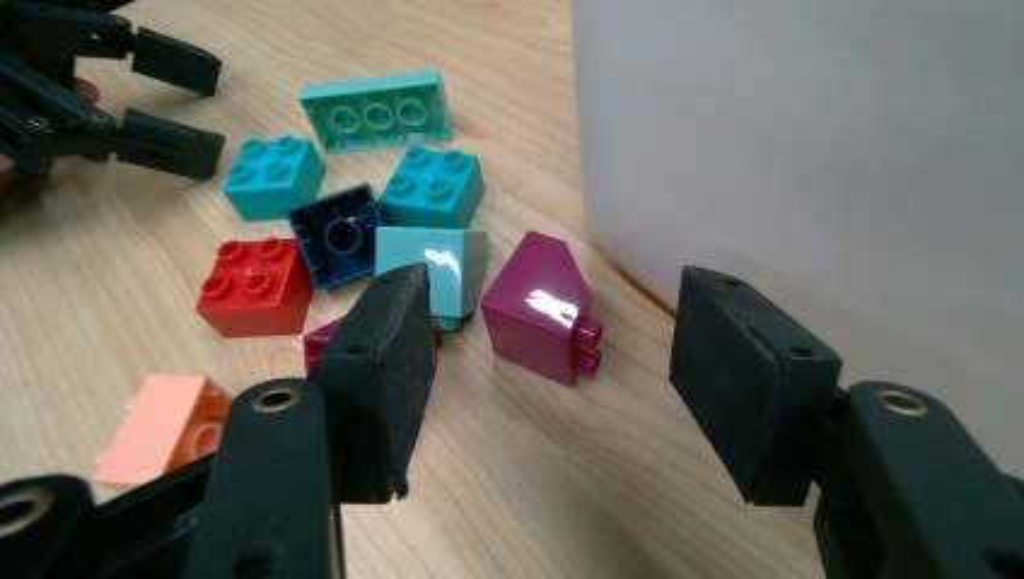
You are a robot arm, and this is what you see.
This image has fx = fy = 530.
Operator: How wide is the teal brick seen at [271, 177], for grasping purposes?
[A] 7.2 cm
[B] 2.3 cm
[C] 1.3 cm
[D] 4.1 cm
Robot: [D]
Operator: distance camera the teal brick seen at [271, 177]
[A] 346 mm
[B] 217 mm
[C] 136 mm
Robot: [B]
